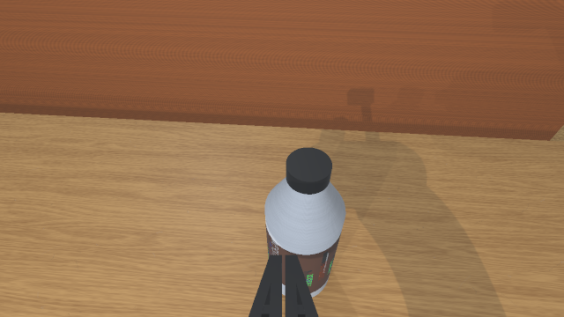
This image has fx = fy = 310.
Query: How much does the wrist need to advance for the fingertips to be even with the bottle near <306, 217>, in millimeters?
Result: 101mm
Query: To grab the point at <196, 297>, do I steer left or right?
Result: Left
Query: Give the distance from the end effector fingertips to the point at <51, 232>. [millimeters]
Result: 365mm
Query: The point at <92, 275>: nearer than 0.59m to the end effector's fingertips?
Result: Yes
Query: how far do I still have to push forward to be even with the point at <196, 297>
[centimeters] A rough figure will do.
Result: 16cm
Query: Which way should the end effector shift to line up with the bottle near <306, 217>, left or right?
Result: Right
